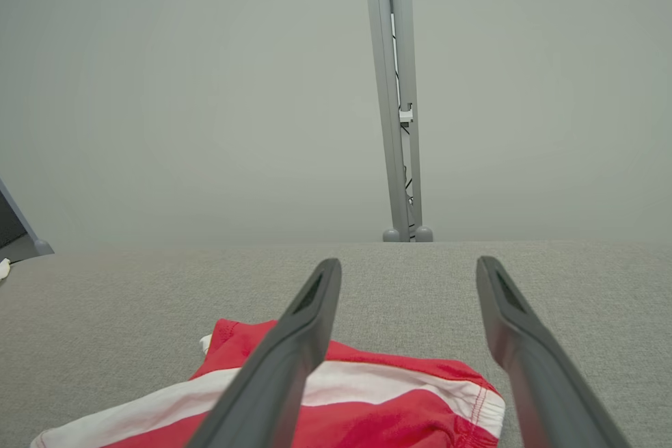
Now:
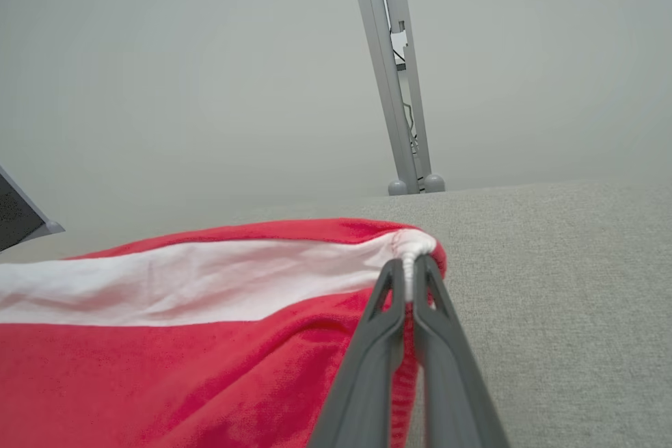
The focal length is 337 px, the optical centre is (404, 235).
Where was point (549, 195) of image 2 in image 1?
[526, 251]
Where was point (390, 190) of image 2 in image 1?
[384, 236]
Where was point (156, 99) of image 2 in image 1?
[181, 139]
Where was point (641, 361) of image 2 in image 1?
[593, 367]
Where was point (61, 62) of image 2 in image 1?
[94, 96]
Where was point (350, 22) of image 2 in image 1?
[367, 98]
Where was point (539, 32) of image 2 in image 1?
[517, 122]
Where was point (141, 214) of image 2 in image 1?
[138, 241]
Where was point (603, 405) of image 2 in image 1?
hidden
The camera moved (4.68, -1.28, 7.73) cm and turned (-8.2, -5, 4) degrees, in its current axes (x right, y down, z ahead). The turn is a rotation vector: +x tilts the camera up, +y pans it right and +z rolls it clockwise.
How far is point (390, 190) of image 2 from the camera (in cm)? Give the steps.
Match in image 1: (384, 236)
Lens distortion: small
Corrected for the turn = (384, 236) rotated by (8.2, 5, -4) degrees = (412, 188)
Parallax in x = 412 − 390 = 22 px
Pixels from centre = 412 − 404 = 8 px
Depth = (focal length × move right − pixels from centre × move ahead) ÷ parallax = (337 × 4.68 − 8 × 7.73) ÷ 22 = (1577.16 − 61.84) ÷ 22 = 1515.32 ÷ 22 = 68.9 cm
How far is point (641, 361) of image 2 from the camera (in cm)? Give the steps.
Match in image 1: (593, 367)
Lens distortion: small
Corrected for the turn = (593, 367) rotated by (8.2, 5, -4) degrees = (632, 305)
Parallax in y = 305 − 361 = -56 px
Pixels from centre = 305 − 235 = 70 px
Depth = (focal length × move down − pixels from centre × move ahead) ÷ parallax = (337 × (-1.28) − 70 × 7.73) ÷ (-56) = (-431.36 − 541.1) ÷ (-56) = -972.46 ÷ (-56) = 17.4 cm
